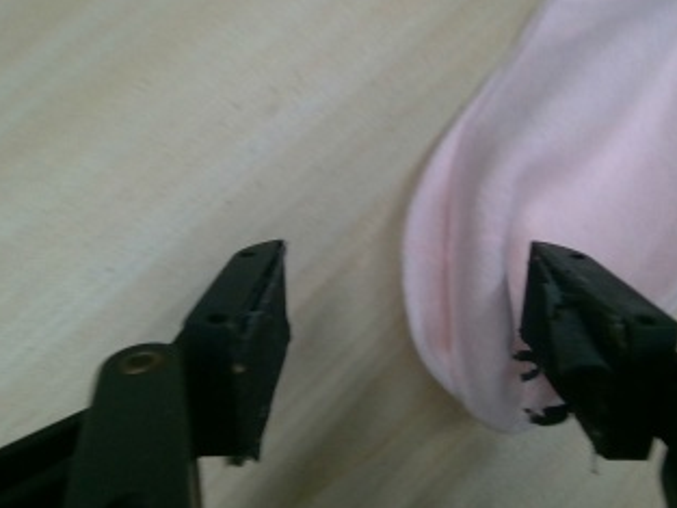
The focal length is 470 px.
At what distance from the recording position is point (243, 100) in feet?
0.444

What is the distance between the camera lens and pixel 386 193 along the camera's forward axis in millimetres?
130

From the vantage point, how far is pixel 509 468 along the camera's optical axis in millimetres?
114

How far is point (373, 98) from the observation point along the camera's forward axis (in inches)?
5.40

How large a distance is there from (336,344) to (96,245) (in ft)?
0.221

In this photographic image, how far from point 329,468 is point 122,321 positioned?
0.063m

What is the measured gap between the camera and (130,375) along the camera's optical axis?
0.066 meters

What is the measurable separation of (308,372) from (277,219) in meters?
0.041

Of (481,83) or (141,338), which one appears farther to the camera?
(481,83)

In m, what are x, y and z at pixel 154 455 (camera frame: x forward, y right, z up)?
(0.053, -0.020, -0.022)

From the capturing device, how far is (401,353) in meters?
0.120

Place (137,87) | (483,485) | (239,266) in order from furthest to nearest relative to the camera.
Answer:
1. (137,87)
2. (483,485)
3. (239,266)

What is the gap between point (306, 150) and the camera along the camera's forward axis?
0.133 m

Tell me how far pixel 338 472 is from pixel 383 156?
3.30 inches

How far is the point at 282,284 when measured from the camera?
0.312 ft

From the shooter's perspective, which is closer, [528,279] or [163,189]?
[528,279]

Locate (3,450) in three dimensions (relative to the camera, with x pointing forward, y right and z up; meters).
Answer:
(0.064, -0.044, -0.026)

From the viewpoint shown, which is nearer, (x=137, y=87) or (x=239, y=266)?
(x=239, y=266)

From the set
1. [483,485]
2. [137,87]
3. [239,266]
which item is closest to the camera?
[239,266]

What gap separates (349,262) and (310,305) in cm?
1.5

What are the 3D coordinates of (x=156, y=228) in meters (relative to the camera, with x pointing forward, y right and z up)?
(0.126, -0.048, 0.007)

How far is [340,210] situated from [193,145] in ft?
0.147

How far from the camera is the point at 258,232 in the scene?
126 mm
